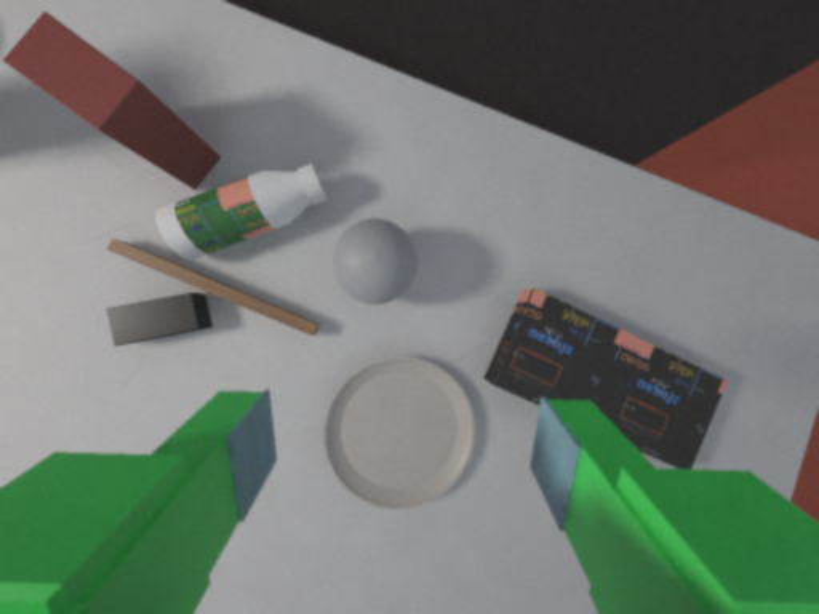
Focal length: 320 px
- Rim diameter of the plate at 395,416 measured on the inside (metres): 0.13 meters
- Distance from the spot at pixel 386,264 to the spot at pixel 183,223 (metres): 0.16 meters
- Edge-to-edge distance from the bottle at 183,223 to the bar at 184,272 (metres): 0.01 meters
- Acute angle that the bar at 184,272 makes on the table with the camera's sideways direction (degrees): 23 degrees
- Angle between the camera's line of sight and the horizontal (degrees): 85 degrees
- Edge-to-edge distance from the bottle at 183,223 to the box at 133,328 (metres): 0.03 meters
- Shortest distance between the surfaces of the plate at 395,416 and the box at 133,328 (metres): 0.12 meters
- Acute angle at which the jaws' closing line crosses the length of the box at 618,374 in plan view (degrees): 23 degrees
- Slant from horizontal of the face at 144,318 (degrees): 0 degrees
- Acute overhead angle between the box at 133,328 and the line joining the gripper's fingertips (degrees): 13 degrees
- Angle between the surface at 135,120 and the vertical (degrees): 0 degrees
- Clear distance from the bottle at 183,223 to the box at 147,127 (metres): 0.02 meters
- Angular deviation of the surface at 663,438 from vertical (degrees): 90 degrees
